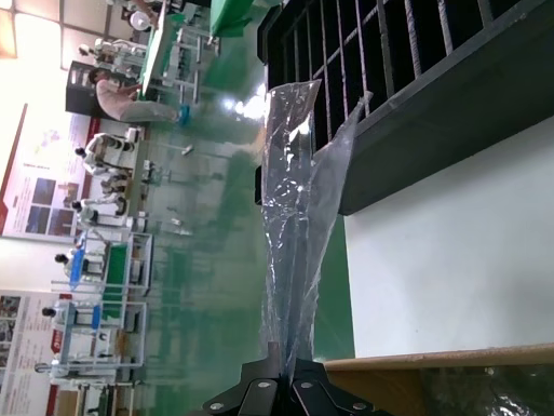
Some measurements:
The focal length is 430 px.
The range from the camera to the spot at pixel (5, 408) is 20 feet.
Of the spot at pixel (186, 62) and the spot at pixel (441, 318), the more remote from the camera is the spot at pixel (186, 62).
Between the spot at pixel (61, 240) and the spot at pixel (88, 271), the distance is 4 feet.
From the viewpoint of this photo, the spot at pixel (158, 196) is 23 feet away.
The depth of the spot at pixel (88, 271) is 21 feet.
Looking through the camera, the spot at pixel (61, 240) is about 23 feet away.
